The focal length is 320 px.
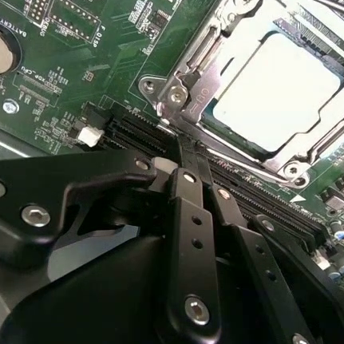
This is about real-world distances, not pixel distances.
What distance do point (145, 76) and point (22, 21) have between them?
0.056 metres

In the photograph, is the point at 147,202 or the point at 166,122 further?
the point at 166,122

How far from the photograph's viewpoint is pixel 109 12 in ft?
0.418

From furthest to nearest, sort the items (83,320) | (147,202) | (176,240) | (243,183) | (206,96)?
(243,183) > (206,96) > (147,202) > (176,240) > (83,320)

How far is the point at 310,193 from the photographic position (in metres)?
0.174

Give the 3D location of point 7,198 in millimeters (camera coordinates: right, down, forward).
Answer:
(-37, 6, 69)

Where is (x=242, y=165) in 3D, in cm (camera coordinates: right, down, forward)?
(3.6, -0.4, 16.2)

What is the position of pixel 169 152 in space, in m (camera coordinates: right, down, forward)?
(-0.001, -0.009, 0.157)

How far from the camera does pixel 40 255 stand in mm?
67

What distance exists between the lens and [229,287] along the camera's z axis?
83 mm

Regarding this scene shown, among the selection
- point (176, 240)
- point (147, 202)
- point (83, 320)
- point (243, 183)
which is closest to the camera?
point (83, 320)

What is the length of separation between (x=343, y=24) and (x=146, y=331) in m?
0.131

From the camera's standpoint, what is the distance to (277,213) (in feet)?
0.590

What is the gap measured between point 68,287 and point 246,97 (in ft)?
0.350

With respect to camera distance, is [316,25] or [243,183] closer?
[316,25]

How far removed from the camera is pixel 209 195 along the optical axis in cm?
12.3

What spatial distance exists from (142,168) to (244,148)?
6.9 cm

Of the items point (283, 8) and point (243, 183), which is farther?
point (243, 183)

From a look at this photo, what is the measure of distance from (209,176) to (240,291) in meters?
0.059

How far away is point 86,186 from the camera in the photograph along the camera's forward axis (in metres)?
0.088

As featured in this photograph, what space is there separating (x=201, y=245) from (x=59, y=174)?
4.3cm

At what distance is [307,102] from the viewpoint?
0.452 feet

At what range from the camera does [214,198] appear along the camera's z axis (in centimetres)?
12.0
